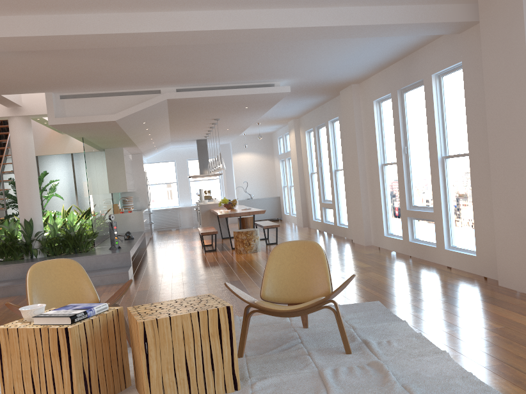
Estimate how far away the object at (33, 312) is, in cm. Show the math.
Edge pixels: (19, 310), (45, 304)
Physical span ≈ 16.3 cm
Span in the image = √((45 - 19)² + (310 - 304)²) = 27 px
Focal length ≈ 570 px
Distance from the camera = focal length × physical span / span in the image = 570 × 16.3 / 27 = 344.1 cm
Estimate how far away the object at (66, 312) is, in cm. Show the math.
Edge pixels: (37, 324), (106, 303)
Physical span ≈ 43.9 cm
Span in the image = √((106 - 37)² + (324 - 303)²) = 72 px
Distance from the camera = focal length × physical span / span in the image = 570 × 43.9 / 72 = 347.5 cm
